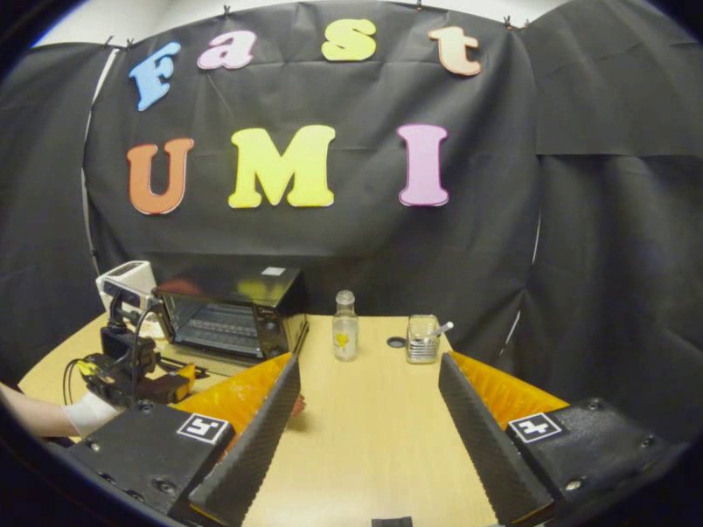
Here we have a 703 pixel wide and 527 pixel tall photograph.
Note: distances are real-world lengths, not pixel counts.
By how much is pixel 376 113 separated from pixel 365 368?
855 millimetres

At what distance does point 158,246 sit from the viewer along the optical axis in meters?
0.909

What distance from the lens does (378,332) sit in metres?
0.789

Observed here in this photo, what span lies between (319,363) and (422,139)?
80.0cm

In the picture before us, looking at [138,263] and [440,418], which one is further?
[138,263]

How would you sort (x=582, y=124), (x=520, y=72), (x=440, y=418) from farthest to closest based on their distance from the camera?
(x=520, y=72)
(x=582, y=124)
(x=440, y=418)

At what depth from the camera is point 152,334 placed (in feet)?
2.125

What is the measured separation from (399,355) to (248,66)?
1181mm

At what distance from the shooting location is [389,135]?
0.809 metres

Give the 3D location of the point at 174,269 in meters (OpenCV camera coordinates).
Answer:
(-0.693, 0.036, 0.936)

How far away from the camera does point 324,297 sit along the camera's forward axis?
962 mm

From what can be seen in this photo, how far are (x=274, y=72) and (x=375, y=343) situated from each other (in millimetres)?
1060

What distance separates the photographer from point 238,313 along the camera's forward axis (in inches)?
28.87

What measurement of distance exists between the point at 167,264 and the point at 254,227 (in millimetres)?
428

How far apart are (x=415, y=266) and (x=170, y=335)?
0.781m

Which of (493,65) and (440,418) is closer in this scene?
(440,418)

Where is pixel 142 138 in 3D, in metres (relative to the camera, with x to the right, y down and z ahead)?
(-0.858, -0.550, 0.770)

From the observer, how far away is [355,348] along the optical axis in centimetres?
64.9

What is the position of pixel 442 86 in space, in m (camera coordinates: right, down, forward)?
(0.308, -0.690, 0.740)

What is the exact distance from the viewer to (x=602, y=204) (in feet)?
1.659

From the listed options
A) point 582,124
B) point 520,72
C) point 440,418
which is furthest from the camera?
point 520,72

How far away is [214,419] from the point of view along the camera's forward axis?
74 millimetres

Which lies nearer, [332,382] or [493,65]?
[332,382]
